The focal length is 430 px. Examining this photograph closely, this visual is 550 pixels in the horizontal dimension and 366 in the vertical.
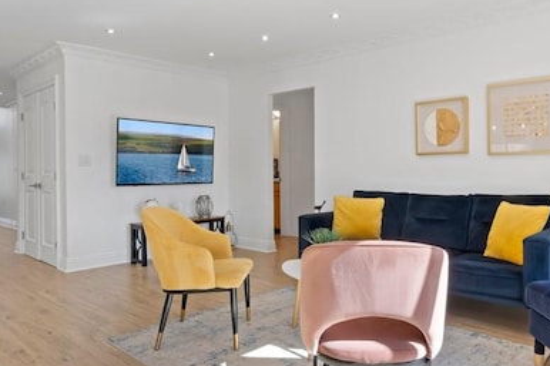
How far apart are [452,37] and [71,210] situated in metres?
4.54

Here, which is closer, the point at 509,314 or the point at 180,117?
the point at 509,314

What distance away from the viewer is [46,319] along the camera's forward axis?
3.56m

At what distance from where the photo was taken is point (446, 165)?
4130 mm

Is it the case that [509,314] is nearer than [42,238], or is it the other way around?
[509,314]

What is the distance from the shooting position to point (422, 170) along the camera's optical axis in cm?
433

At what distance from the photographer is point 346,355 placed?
169 centimetres

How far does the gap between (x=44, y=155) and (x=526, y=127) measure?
5428 millimetres

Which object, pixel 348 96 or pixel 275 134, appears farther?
pixel 275 134

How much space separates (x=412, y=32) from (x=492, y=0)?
0.94 meters

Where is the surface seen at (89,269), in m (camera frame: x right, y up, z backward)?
(-2.08, -0.99, -5.27)

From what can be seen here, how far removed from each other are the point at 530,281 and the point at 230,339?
6.60 feet

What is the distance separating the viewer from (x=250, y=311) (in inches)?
134

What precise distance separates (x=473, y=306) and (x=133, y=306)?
2.85 metres

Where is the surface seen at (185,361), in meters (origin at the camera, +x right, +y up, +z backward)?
(-0.51, -1.06, -2.66)

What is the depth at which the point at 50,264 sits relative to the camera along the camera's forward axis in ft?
18.4

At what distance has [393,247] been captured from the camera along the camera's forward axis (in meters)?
1.63

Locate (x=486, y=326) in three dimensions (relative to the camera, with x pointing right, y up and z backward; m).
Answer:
(1.55, -1.05, -3.00)

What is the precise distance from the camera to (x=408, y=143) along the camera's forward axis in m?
4.44

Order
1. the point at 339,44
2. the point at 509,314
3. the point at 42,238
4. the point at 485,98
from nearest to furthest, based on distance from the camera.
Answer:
the point at 509,314 → the point at 485,98 → the point at 339,44 → the point at 42,238

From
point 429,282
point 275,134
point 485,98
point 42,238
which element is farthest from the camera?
point 275,134

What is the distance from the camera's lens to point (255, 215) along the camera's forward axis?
621cm

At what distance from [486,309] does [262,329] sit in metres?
1.83
